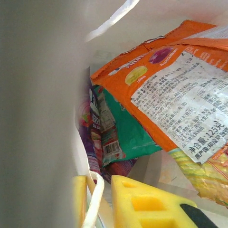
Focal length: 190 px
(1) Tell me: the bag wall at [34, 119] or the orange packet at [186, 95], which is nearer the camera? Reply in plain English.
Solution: The orange packet is in front.
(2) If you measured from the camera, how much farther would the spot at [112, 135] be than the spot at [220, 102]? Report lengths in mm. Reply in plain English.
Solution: My estimate is 192 millimeters.
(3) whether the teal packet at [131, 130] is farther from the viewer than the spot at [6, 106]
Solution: No
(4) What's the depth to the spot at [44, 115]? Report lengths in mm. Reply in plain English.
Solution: The camera is 326 millimeters from the spot at [44, 115].
